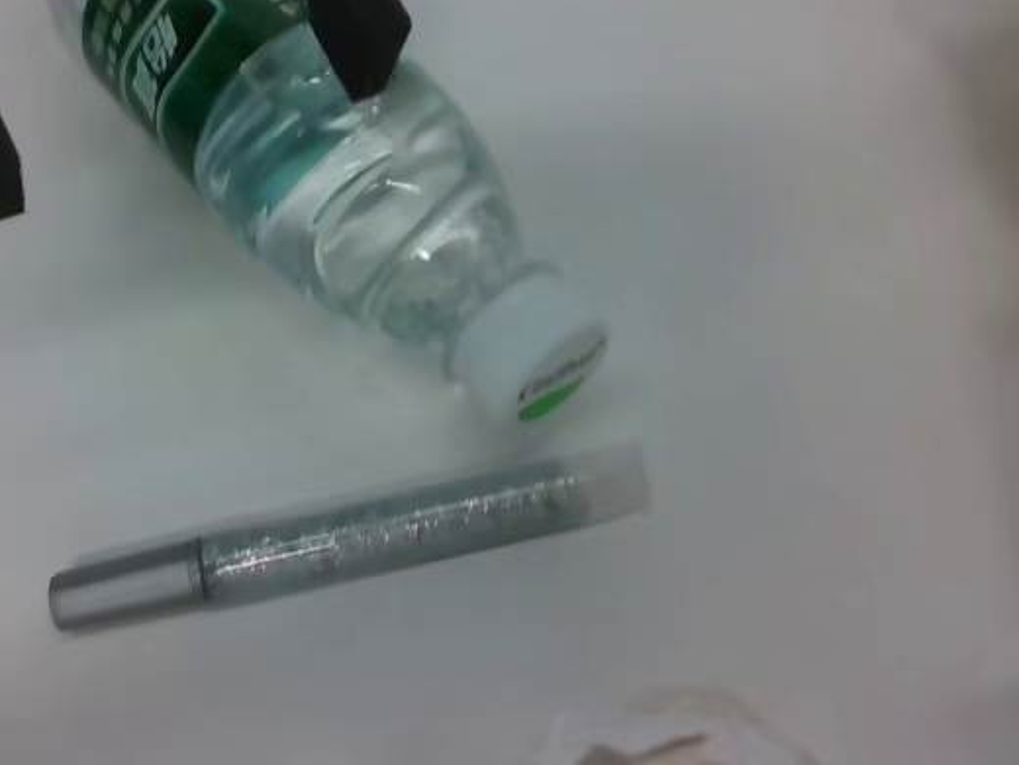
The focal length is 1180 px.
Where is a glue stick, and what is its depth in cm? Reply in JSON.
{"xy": [353, 540], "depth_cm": 25.3}
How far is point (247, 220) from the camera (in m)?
0.271
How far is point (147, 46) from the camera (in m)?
0.284
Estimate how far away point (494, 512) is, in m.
0.254
